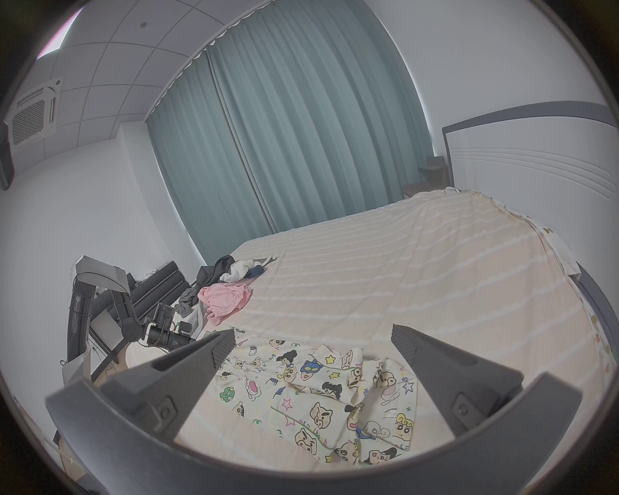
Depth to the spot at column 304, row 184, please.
5.1 feet
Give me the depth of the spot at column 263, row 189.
5.6 feet
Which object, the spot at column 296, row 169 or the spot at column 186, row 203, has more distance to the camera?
the spot at column 186, row 203
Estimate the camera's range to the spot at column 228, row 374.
1.1 feet
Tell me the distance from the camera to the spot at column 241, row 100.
4.2 feet
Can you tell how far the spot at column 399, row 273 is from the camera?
1.6 feet
